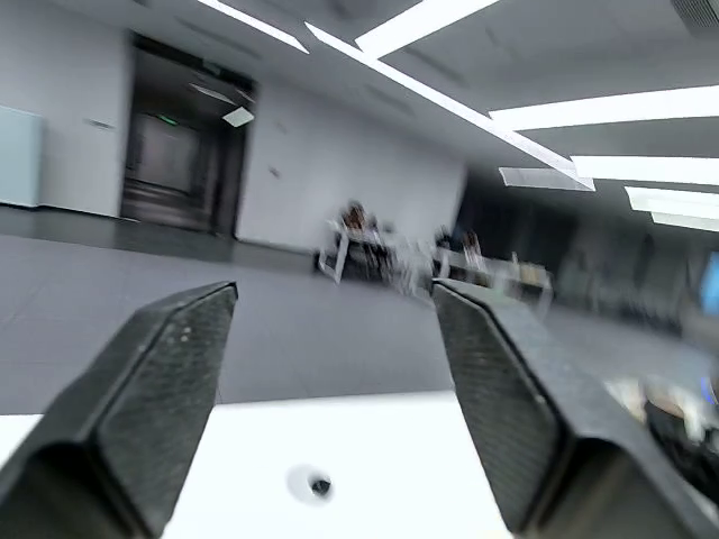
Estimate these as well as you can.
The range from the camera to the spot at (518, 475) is 62 millimeters.
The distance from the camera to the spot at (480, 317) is 71 millimeters.
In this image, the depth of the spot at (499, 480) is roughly 68 millimeters.
